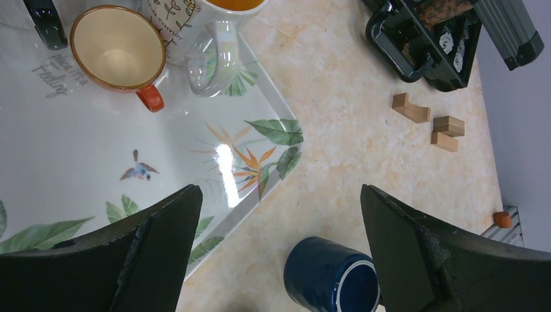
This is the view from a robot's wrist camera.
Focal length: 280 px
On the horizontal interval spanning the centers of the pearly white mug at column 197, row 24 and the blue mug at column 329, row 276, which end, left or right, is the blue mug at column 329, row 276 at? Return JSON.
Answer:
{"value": "right"}
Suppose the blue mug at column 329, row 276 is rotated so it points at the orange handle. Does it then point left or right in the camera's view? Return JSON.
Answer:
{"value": "left"}
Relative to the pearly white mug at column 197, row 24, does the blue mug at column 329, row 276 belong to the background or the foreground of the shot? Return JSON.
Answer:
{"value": "the background"}
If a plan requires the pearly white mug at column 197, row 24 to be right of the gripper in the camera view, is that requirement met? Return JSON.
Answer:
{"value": "no"}
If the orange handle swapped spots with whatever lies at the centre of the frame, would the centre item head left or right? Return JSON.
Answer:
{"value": "left"}
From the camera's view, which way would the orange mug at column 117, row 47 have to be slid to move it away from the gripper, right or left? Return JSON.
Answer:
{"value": "left"}
